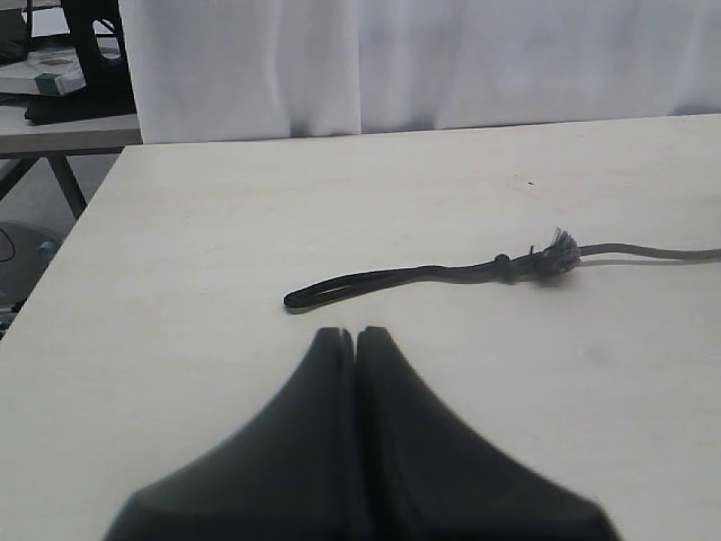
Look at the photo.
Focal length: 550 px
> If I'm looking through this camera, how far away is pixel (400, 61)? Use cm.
65.1 cm.
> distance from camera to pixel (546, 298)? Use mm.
421 mm.
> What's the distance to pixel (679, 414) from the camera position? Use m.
0.330 m.
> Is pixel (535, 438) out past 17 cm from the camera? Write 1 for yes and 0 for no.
1
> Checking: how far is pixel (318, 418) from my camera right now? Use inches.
3.1 in.
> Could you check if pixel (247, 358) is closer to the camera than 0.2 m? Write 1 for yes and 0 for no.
0
